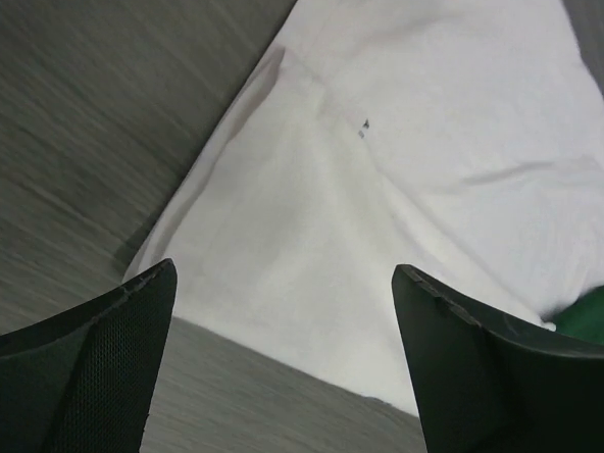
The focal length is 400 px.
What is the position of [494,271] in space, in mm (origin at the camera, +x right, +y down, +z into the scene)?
(165, 39, 345)

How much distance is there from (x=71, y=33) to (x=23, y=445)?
15.3 cm

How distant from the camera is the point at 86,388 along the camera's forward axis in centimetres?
8.2

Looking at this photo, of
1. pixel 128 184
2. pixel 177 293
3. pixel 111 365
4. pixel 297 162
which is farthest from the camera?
pixel 297 162

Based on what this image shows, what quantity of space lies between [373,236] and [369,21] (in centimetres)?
12.9

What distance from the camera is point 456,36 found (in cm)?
26.8

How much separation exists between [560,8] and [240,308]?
345 mm

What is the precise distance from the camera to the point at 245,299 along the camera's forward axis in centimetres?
22.2

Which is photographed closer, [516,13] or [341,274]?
[341,274]

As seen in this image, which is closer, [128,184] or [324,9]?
[128,184]

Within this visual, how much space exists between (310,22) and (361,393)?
24.2cm

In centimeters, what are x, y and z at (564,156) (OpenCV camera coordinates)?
(24.4, -6.5, 37.1)

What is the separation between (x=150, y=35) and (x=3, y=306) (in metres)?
0.130

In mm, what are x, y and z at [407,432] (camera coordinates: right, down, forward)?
(86, 167, 325)

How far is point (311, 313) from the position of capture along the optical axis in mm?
247

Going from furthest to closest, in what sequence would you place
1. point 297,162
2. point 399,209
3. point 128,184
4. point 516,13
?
point 516,13 → point 399,209 → point 297,162 → point 128,184

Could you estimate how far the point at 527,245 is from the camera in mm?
365

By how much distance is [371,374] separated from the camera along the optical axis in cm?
28.3

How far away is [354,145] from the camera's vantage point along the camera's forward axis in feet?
0.788

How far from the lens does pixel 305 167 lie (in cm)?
22.5

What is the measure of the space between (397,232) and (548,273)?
220 millimetres

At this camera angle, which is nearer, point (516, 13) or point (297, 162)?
point (297, 162)

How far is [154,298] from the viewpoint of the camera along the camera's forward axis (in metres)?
0.124
